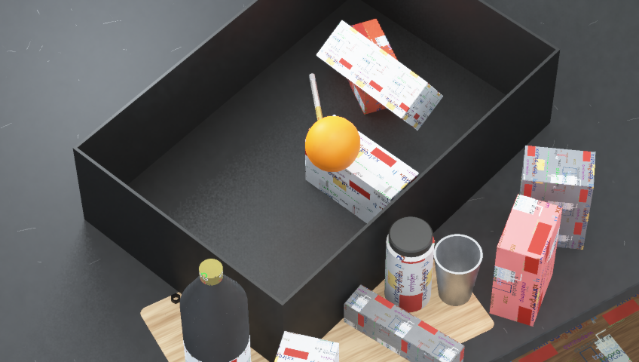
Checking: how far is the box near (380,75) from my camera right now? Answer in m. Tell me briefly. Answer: Approximately 3.0 meters.
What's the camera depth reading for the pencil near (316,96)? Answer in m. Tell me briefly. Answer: Roughly 3.1 meters.
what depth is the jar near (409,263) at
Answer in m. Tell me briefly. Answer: About 2.8 meters from the camera.
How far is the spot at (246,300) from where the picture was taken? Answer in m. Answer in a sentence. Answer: The depth is 2.6 meters.
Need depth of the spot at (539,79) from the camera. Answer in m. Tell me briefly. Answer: 3.0 meters from the camera.
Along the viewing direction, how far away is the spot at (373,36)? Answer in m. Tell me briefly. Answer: Close to 3.1 meters.
